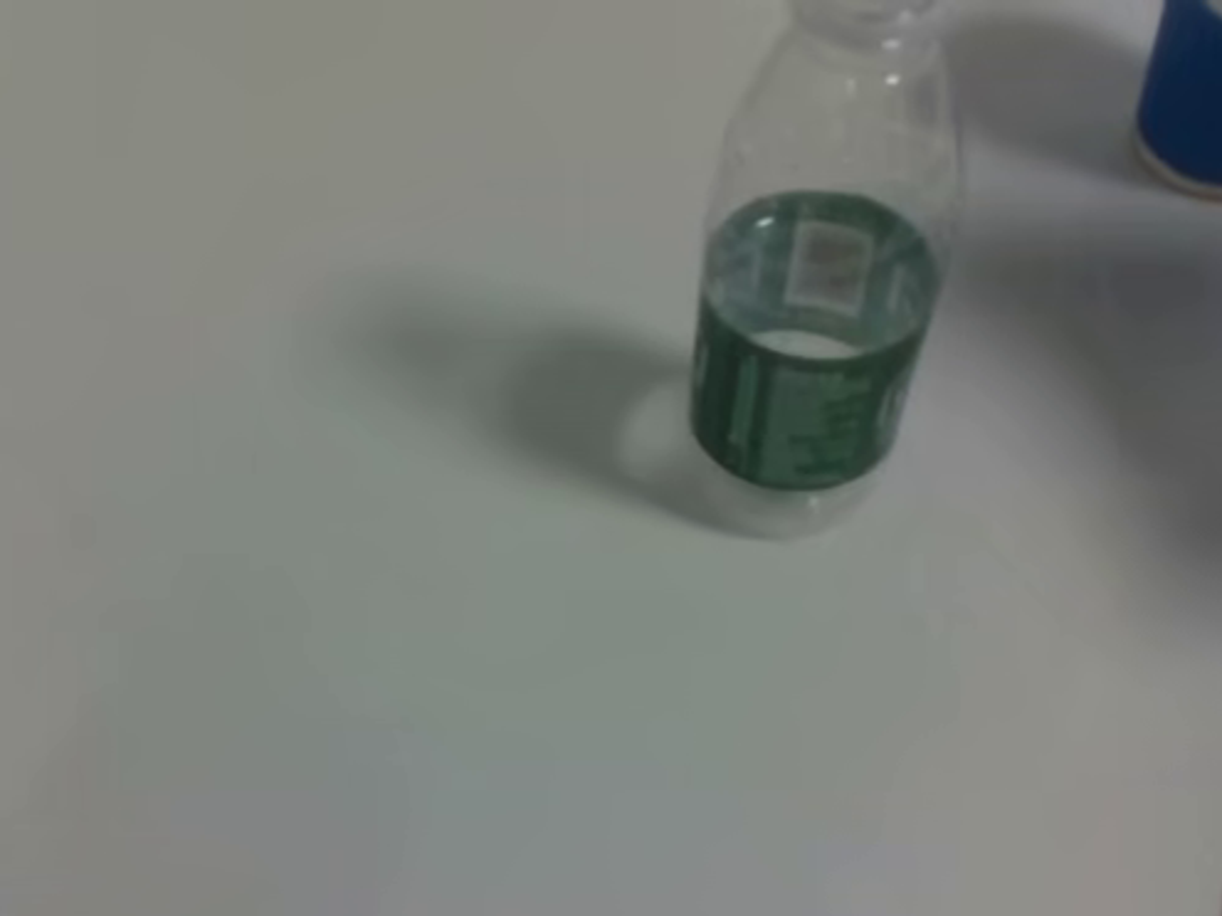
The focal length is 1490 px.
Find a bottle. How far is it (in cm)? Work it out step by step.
Pixel: (840, 179)
Edges: (707, 237), (938, 287)
Apparent size = √((938 − 707)² + (287 − 237)²) = 236 px
True size ≈ 5.7 cm
Depth = focal length × true size / apparent size = 1490 × 5.7 / 236 = 36.0 cm
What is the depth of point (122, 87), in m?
0.544
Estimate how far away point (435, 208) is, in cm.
50.1
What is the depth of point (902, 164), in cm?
33.9
